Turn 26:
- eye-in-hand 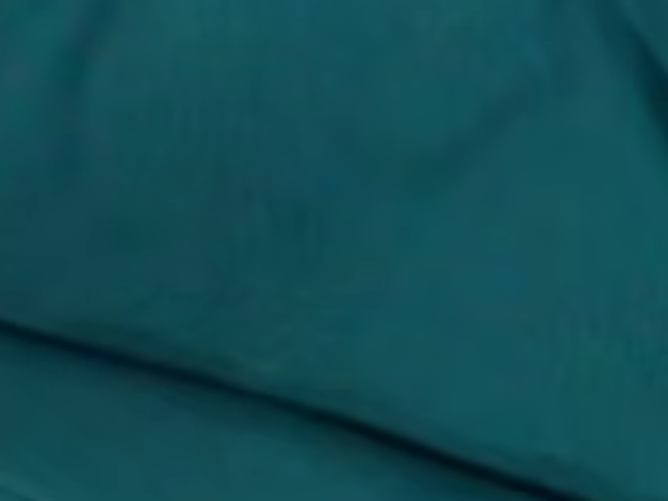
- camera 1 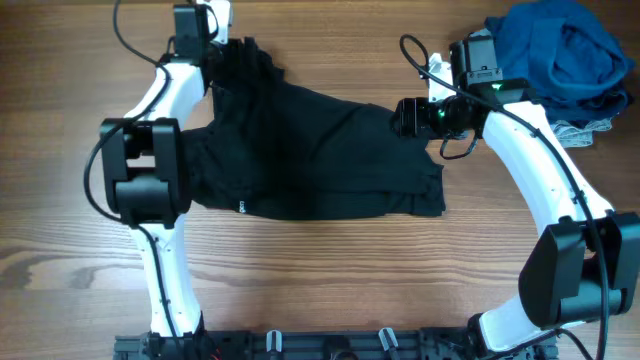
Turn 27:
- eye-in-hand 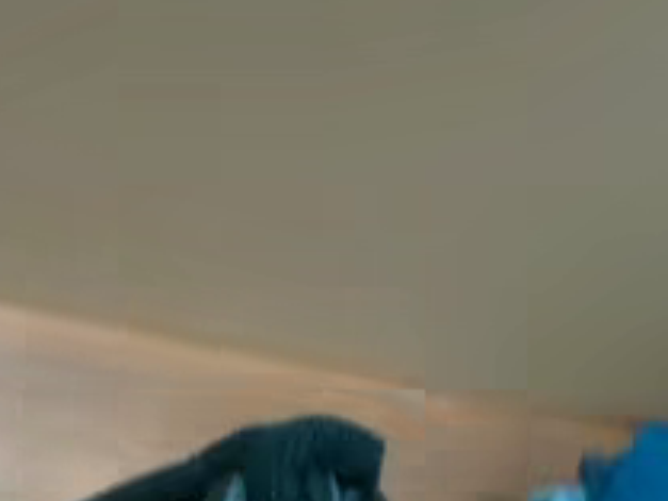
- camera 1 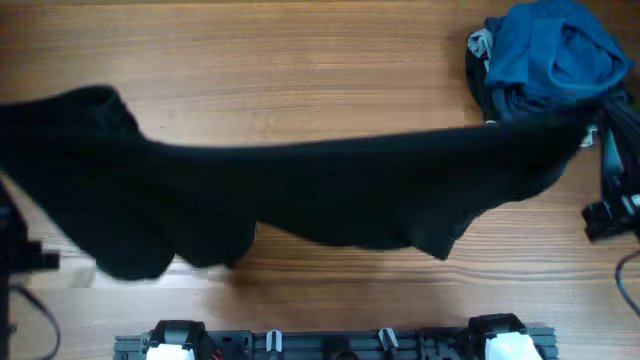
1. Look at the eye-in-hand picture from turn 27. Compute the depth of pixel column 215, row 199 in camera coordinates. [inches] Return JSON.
{"result_in": 30.6}
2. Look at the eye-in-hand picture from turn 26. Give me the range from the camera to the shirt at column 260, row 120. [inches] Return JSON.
{"result_in": 8.6}
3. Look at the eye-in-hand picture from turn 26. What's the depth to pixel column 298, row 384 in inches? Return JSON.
{"result_in": 8.9}
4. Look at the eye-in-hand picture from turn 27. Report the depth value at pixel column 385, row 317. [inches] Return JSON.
{"result_in": 32.4}
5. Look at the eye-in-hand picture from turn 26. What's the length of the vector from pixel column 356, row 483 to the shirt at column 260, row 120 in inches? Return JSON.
{"result_in": 3.1}
